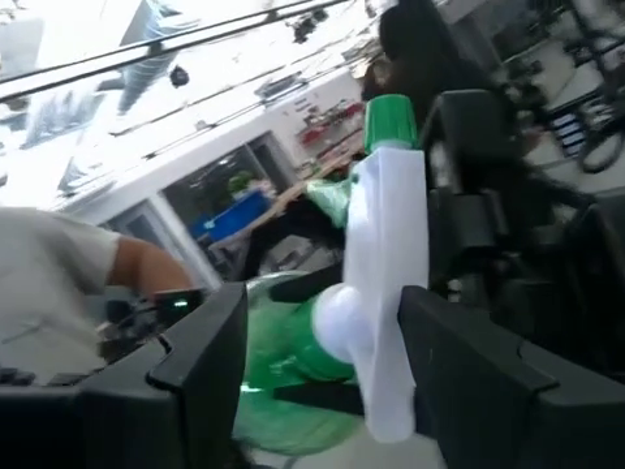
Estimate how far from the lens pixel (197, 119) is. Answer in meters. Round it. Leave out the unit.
4.7
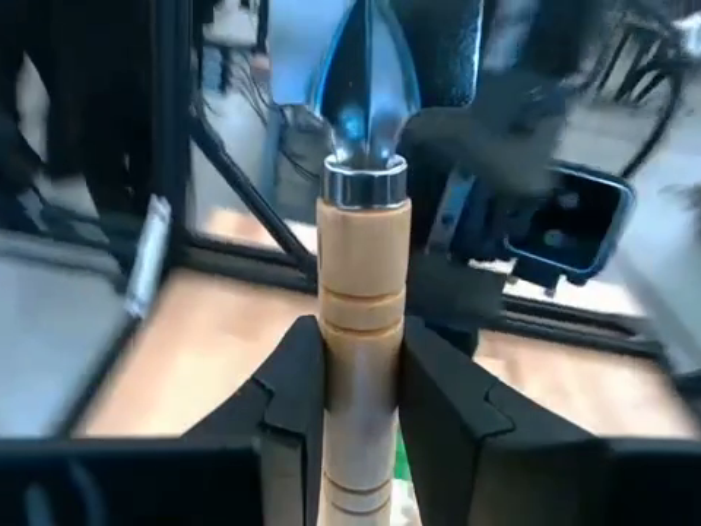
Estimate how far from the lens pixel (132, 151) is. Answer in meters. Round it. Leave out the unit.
0.6
